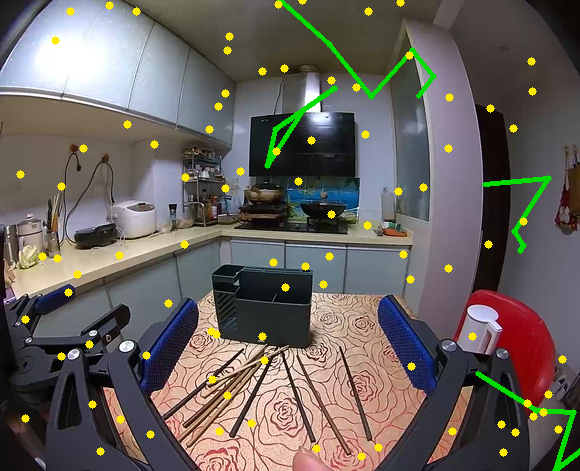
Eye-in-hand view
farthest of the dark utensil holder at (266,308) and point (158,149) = Point (158,149)
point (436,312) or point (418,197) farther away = Point (418,197)
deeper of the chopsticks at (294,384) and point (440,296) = Point (440,296)
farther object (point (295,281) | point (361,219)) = Point (361,219)
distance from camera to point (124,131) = 96 centimeters
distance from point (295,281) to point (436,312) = 92 centimeters
